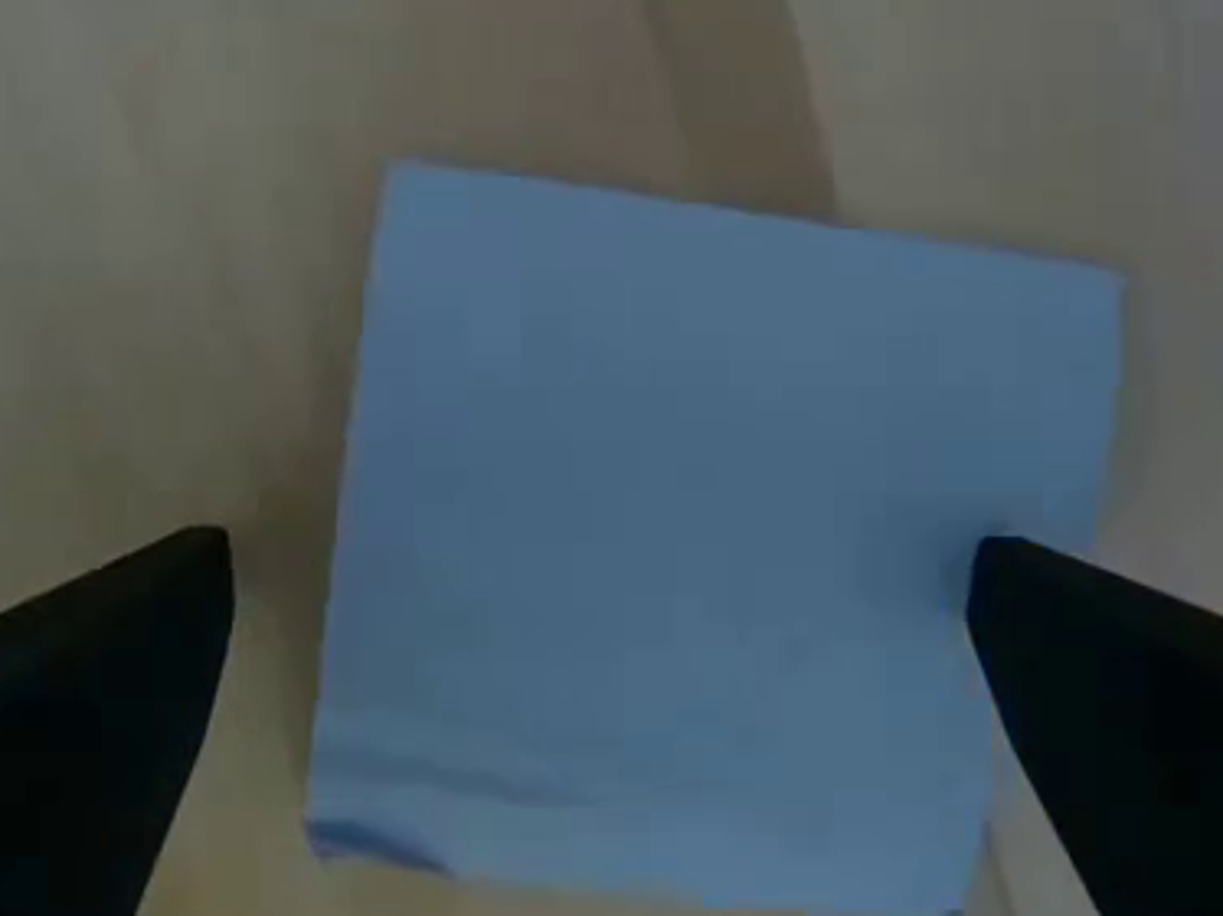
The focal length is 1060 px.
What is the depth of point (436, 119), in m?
0.10
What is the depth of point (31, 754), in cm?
7.0
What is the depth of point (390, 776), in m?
0.12
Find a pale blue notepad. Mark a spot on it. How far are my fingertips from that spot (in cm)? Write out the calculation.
Where the fingertips would meet: pixel (625, 594), depth ≈ 11.0 cm
Pale blue notepad: pixel (701, 547), depth ≈ 11.2 cm
Forward = object depth − fingertip depth = 11.2 − 11.0 = 0.2 cm
Right of the fingertips ≈ 0.8 cm
Down from the fingertips ≈ -0.4 cm
Distance = √(forward² + right² + down²) = √(0.2² + 0.8² + (-0.4)²) = 0.9 cm
